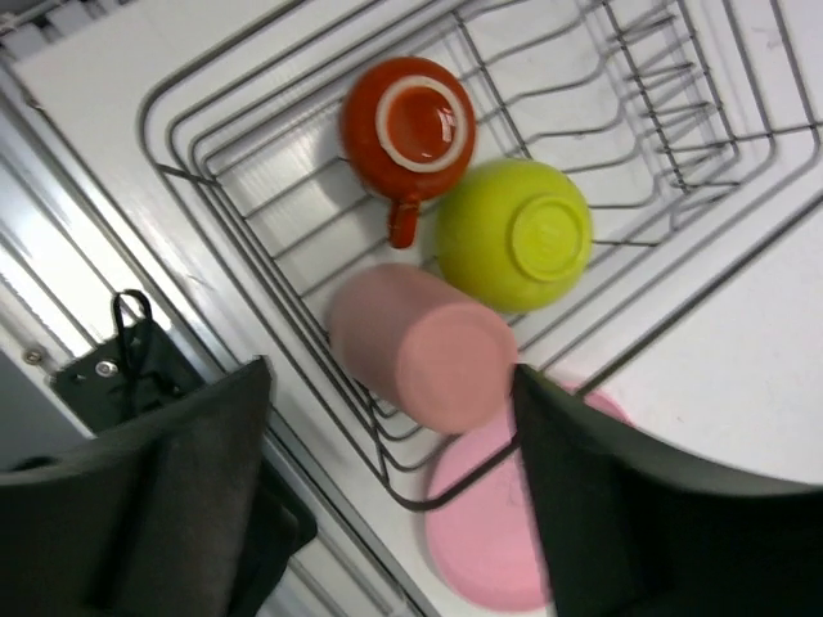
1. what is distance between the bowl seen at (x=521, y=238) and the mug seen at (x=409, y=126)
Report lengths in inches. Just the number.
3.6
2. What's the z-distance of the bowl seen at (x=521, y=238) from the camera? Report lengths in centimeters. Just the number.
30.1
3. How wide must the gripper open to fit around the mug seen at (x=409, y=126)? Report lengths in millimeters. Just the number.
74
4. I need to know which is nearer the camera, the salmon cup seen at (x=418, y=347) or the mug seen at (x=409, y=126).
salmon cup
